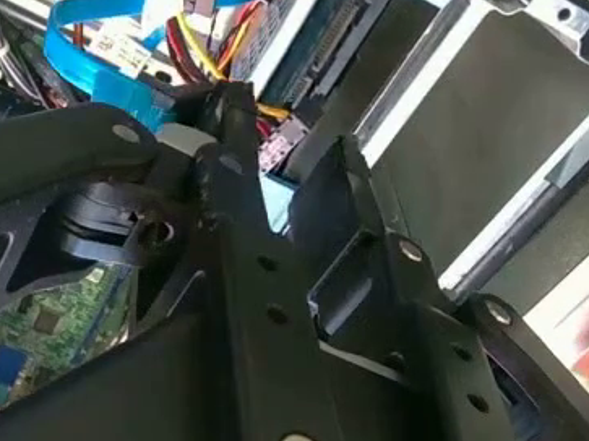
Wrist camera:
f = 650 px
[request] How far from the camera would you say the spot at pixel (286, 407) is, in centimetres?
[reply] 6.9 centimetres
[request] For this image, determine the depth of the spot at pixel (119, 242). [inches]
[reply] 4.1 inches
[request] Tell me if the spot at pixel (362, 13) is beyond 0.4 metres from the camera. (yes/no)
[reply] no
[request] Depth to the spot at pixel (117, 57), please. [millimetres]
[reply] 269 millimetres
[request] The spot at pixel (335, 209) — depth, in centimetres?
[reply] 13.5 centimetres
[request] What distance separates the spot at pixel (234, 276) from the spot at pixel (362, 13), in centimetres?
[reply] 10.7 centimetres
